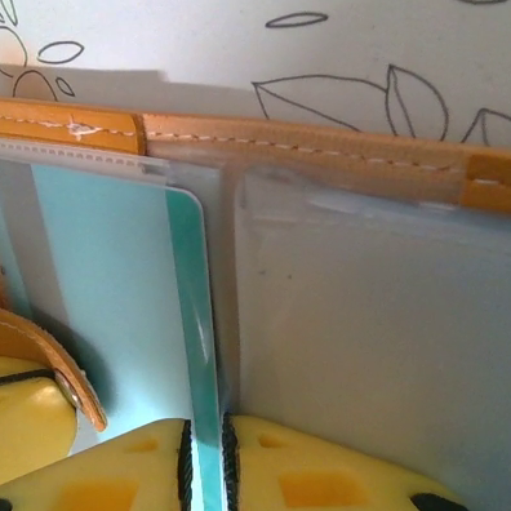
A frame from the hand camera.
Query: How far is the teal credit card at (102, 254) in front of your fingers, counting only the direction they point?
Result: 1.0 centimeters.
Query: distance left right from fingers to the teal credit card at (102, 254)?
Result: 1.9 centimeters left.
